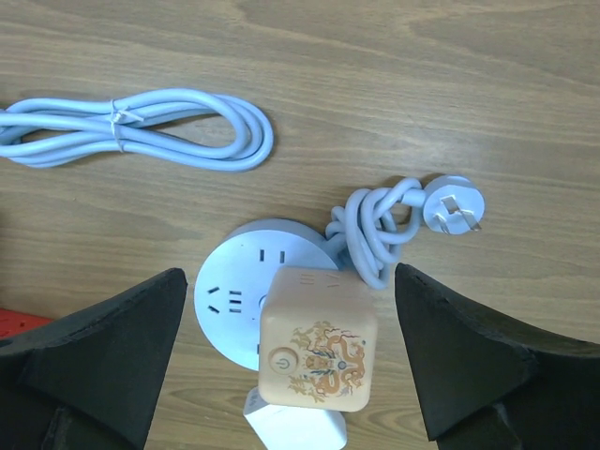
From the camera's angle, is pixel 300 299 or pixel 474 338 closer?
pixel 474 338

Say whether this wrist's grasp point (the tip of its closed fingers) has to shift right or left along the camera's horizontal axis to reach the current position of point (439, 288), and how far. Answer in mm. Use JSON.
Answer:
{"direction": "right", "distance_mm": 48}

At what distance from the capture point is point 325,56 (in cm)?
23.5

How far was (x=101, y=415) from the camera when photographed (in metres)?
0.090

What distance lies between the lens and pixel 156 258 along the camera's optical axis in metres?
0.264

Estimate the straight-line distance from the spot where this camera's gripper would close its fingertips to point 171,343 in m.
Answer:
0.051

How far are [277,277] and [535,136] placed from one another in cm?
19.4

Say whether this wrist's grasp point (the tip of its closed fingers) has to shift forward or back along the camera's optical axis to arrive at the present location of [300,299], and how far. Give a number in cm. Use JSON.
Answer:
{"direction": "forward", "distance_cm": 3.3}

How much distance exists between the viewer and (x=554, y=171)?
0.814 ft

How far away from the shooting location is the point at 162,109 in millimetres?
213

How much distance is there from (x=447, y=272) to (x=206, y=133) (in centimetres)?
19.3

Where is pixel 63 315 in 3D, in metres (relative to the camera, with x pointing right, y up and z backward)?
(-0.178, -0.066, -0.274)

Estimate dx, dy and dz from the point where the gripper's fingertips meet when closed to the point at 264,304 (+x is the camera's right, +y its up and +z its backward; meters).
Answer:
(-0.013, -0.019, -0.035)

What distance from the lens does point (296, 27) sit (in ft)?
0.760

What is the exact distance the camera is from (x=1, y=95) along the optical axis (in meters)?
0.242

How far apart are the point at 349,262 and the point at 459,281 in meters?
0.090

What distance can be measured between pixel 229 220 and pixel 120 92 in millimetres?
110

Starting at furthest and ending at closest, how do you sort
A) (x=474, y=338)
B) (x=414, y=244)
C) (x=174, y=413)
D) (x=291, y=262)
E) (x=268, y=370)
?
1. (x=174, y=413)
2. (x=414, y=244)
3. (x=291, y=262)
4. (x=268, y=370)
5. (x=474, y=338)

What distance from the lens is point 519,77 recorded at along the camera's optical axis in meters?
0.236

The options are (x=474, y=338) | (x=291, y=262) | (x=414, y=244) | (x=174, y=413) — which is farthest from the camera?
(x=174, y=413)

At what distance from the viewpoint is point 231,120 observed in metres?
0.208

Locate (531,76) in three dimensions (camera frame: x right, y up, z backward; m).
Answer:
(0.148, 0.097, -0.236)

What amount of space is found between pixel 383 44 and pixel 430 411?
0.211 meters

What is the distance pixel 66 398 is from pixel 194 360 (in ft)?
0.710

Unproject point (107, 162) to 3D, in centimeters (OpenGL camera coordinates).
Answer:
(-13.2, 4.4, -25.0)

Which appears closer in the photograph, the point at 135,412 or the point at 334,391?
the point at 135,412

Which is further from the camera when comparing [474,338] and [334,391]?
[334,391]
